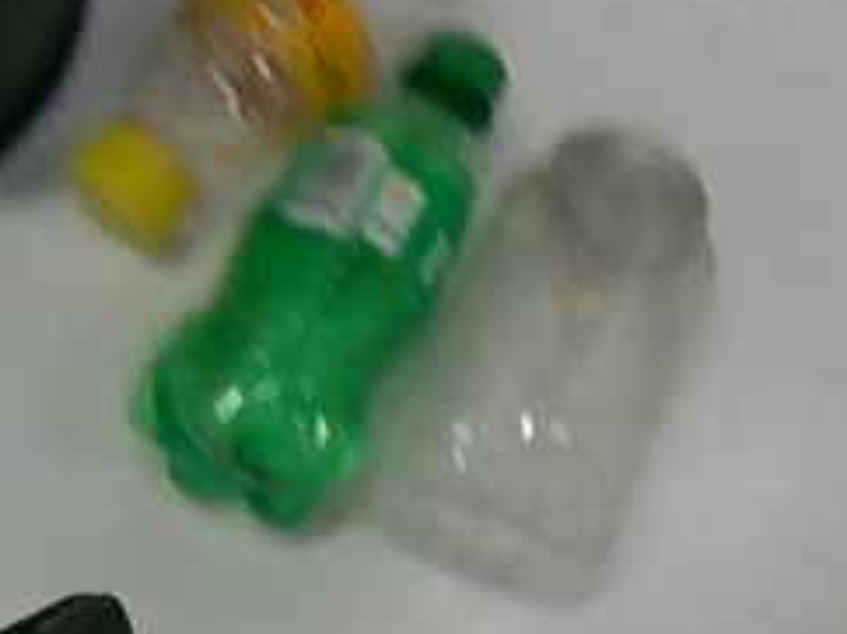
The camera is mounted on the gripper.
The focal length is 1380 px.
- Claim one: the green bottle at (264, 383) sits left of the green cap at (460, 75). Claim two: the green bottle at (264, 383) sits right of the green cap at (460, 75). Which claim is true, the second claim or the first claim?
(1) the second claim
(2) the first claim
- (2) the first claim
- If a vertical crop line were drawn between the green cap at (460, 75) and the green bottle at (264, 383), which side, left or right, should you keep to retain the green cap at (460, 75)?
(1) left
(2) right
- (2) right
